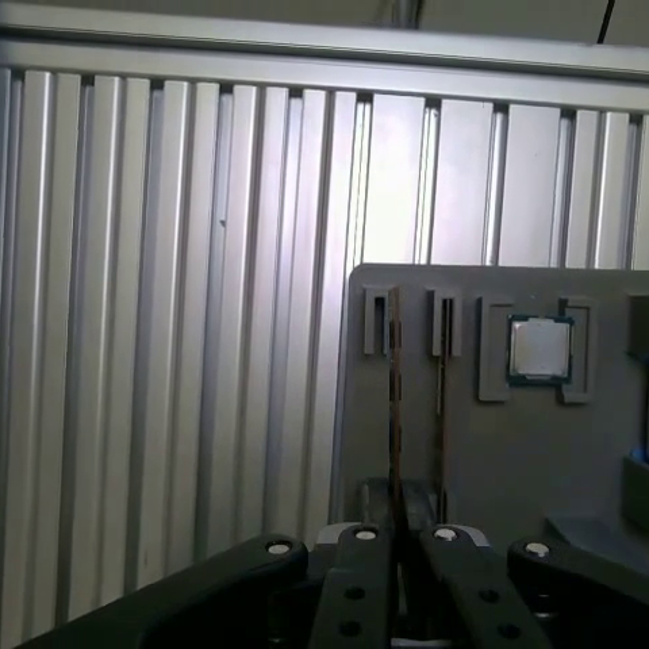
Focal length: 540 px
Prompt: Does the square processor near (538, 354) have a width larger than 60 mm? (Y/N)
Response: N

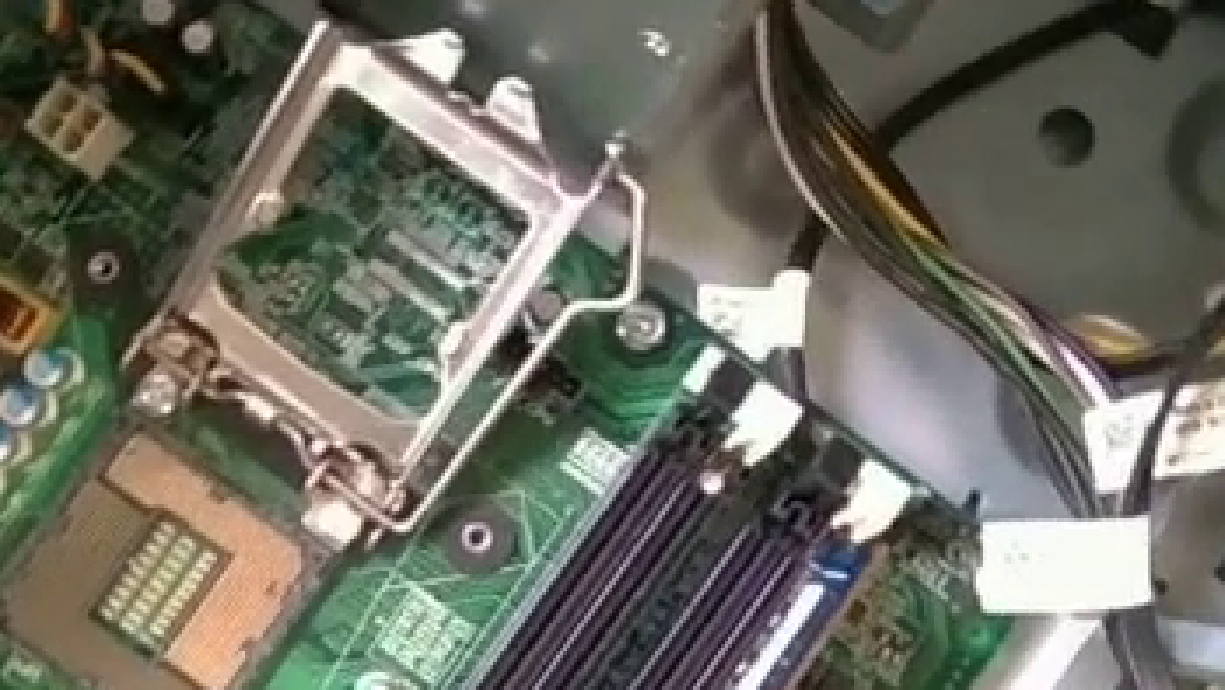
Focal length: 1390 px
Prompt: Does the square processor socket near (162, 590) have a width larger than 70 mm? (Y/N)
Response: N

